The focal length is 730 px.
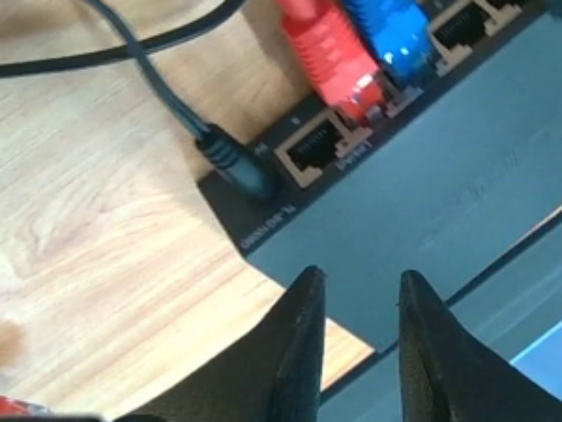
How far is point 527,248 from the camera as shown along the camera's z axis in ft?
1.042

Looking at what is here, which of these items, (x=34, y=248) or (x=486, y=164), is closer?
(x=34, y=248)

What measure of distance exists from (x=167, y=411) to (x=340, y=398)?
0.833 feet

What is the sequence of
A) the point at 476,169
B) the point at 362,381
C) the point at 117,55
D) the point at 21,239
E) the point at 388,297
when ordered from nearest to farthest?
the point at 117,55 → the point at 21,239 → the point at 476,169 → the point at 388,297 → the point at 362,381

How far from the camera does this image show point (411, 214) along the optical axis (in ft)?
0.617

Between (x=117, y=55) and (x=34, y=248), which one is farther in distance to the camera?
(x=34, y=248)

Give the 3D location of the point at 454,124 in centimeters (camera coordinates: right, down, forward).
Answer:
(4.1, -2.0, 16.9)

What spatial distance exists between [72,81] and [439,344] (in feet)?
0.274

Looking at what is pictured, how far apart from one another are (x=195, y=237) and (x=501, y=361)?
11.0 cm

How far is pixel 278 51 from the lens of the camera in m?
0.160

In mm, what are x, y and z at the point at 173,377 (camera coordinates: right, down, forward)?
(-34, 53, 240)

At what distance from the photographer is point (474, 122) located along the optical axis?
173mm

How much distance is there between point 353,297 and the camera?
204 millimetres

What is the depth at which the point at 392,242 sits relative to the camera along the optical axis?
0.193 m

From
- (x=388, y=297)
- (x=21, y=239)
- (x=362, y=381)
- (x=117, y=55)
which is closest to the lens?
(x=117, y=55)

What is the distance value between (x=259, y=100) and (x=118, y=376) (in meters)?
0.101

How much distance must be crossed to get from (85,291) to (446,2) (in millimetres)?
112

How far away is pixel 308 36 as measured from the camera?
0.140 meters

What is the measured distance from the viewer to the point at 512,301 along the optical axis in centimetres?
35.1

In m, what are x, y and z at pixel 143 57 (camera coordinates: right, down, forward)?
(-0.025, -0.028, 0.137)

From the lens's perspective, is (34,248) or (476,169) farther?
(476,169)

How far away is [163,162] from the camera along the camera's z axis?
0.168m

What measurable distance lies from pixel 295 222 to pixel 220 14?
4.9 centimetres
